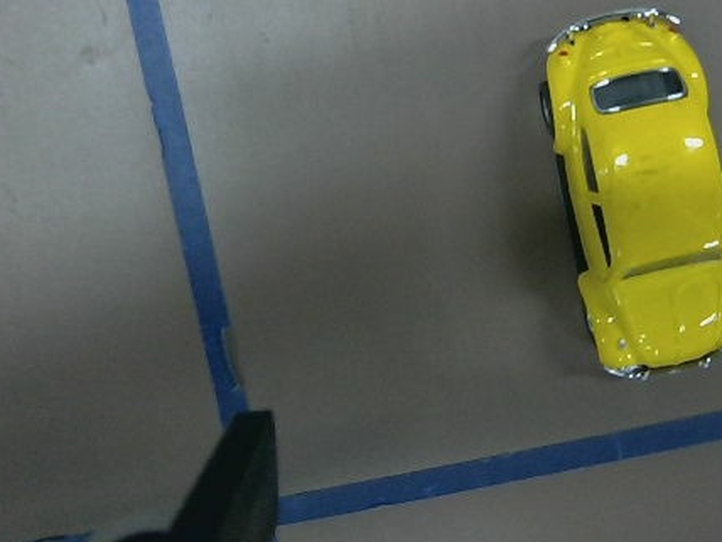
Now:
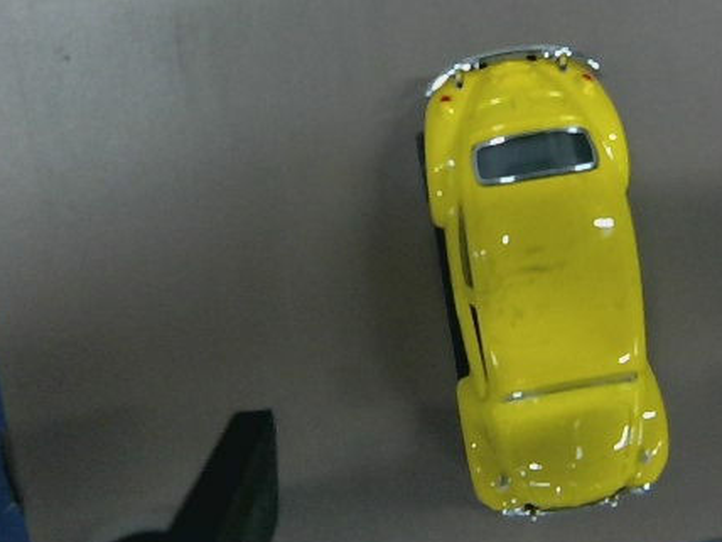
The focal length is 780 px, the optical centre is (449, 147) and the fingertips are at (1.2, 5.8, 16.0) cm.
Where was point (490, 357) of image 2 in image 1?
[613, 246]
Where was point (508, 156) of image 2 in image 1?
[617, 92]
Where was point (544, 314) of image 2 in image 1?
[654, 206]
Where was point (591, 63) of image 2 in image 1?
[673, 19]
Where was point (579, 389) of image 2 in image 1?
[680, 266]
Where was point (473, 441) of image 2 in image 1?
[597, 318]
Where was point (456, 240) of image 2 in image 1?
[580, 158]
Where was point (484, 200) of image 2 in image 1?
[603, 124]
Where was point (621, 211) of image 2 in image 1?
[705, 129]
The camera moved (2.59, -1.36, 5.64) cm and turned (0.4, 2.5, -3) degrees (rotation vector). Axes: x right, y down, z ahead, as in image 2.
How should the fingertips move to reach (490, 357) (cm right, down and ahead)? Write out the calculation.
Same point in image 1: (613, 246)
Lens distortion: small
Without the rotation = (613, 246) rotated by (-0.4, -2.5, 3) degrees = (572, 258)
Disparity in y = 258 - 357 = -99 px
Pixels from centre = 258 - 147 = 111 px
Depth = (focal length · move down - pixels from centre · move ahead) / disparity = (780 · (-1.36) - 111 · 5.64) / (-99) = (-1060.8 - 626.04) / (-99) = -1686.84 / (-99) = 17.0 cm
Right of the camera = (x - centre x) · depth / focal length = (490 - 449) · 17.0 / 780 = 0.9 cm
Down from the camera = (y - centre y) · depth / focal length = (357 - 147) · 17.0 / 780 = 4.6 cm
From the fingertips = (right, down, depth) - fingertips = (0.9, 4.6, 17.0) - (1.2, 5.8, 16.0) = (-0.3, -1.2, 1.0) cm
Between the fingers? maybe
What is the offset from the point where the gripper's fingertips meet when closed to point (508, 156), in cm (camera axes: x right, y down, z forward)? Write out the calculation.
Same point in image 1: (617, 92)
Lens distortion: small
Without the rotation = (617, 92) rotated by (-0.4, -2.5, 3) degrees = (584, 106)
Disparity in x = 584 - 508 = 76 px
Pixels from centre = 584 - 449 = 135 px
Depth = (focal length · move right - pixels from centre · move ahead) / disparity = (780 · 2.59 - 135 · 5.64) / 76 = (2020.2 - 761.4) / 76 = 1258.8 / 76 = 16.6 cm
Right of the camera = (x - centre x) · depth / focal length = (508 - 449) · 16.6 / 780 = 1.3 cm
Down from the camera = (y - centre y) · depth / focal length = (156 - 147) · 16.6 / 780 = 0.2 cm
From the fingertips = (right, down, depth) - fingertips = (1.3, 0.2, 16.6) - (1.2, 5.8, 16.0) = (0.1, -5.6, 0.6) cm
Between the fingers? no
